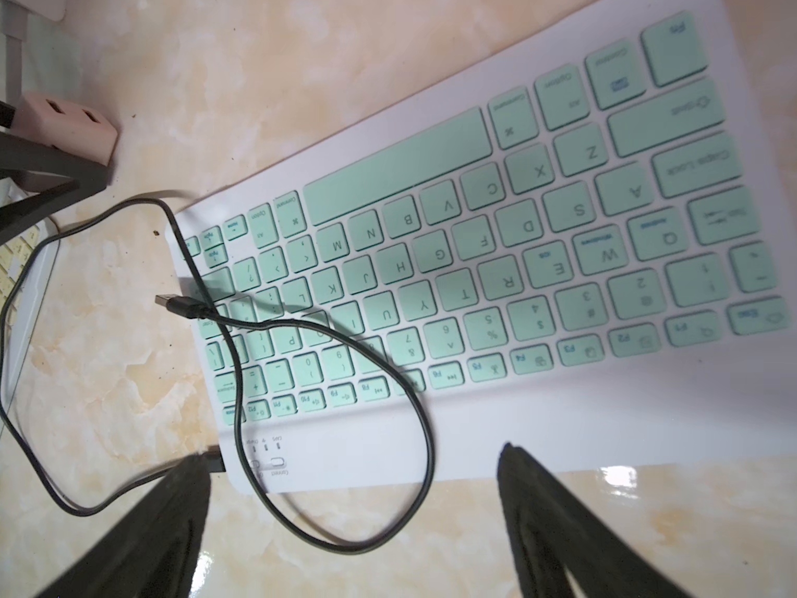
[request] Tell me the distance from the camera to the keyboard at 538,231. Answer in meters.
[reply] It's roughly 0.138 meters from the lens.
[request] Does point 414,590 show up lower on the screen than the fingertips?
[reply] Yes.
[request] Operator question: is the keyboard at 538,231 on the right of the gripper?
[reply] Yes.
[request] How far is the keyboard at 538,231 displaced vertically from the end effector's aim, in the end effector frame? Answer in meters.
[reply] 0.040 meters up in the wrist view.
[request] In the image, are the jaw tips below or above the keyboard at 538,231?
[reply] In the image, the jaw tips are below the keyboard at 538,231.
